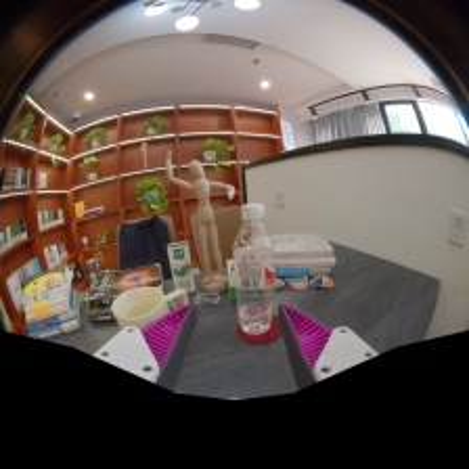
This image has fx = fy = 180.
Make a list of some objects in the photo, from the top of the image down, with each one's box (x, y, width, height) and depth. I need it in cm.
- green potted plant: [144, 115, 21, 21]; 184.2 cm
- green potted plant: [203, 138, 31, 38]; 216.1 cm
- wooden mannequin figure: [165, 151, 69, 142]; 42.6 cm
- green potted plant: [80, 155, 18, 25]; 163.5 cm
- green potted plant: [136, 178, 32, 38]; 199.3 cm
- clear plastic bottle: [232, 203, 42, 132]; 25.0 cm
- chair: [191, 205, 52, 65]; 112.6 cm
- chair: [117, 216, 59, 62]; 93.4 cm
- green potted plant: [94, 228, 19, 38]; 194.5 cm
- stacked white book: [270, 232, 67, 44]; 47.1 cm
- green and white box: [168, 241, 27, 52]; 42.7 cm
- green and white box: [226, 260, 11, 39]; 41.0 cm
- white mug: [111, 287, 77, 42]; 26.3 cm
- red round coaster: [237, 316, 44, 29]; 28.7 cm

